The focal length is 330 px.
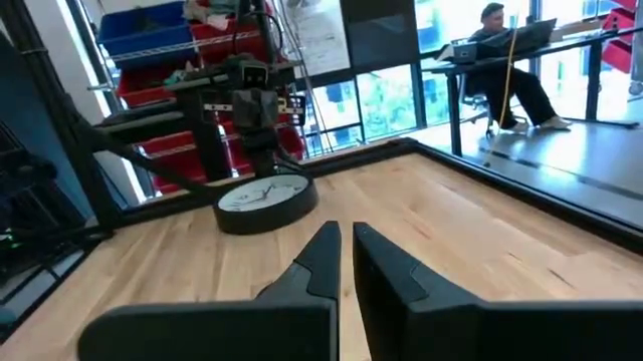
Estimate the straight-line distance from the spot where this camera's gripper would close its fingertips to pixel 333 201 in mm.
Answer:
466

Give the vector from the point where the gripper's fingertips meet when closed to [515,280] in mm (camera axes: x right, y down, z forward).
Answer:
(174, 76, 199)

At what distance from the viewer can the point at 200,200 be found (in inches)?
27.45

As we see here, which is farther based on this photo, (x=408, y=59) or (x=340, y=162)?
(x=408, y=59)

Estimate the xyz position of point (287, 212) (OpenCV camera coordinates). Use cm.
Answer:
(-5.3, 5.1, 52.7)

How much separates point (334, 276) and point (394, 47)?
277.7 centimetres

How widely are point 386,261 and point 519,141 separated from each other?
3.186 m

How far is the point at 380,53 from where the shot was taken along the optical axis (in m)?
2.561

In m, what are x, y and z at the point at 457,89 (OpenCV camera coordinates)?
(0.962, -0.640, 2.297)

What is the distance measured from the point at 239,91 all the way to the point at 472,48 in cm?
199.2

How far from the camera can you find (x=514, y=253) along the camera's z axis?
0.346m

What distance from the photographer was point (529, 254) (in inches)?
13.39

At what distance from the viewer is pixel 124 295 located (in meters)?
0.416

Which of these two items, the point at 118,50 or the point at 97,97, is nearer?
the point at 118,50

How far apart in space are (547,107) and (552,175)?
0.895m

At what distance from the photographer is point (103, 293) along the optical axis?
0.432 meters

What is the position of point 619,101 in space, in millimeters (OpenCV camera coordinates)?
(2764, -730, 3006)

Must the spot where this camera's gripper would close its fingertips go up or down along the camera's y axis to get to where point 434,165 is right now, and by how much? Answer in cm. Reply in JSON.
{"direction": "up", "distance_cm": 4.7}

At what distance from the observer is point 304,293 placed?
0.062m

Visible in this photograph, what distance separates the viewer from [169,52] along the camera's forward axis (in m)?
1.512

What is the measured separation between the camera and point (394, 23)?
2.506m

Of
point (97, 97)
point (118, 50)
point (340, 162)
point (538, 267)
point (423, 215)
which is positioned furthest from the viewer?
point (97, 97)

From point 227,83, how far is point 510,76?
9.095 ft

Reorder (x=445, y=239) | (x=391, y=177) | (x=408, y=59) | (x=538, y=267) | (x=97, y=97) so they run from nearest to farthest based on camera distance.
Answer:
(x=538, y=267) < (x=445, y=239) < (x=391, y=177) < (x=97, y=97) < (x=408, y=59)

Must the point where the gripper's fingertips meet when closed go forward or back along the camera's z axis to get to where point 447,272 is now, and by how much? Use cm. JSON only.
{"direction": "forward", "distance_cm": 22.8}

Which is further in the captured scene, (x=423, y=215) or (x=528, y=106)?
(x=528, y=106)

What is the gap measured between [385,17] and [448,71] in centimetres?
76.1
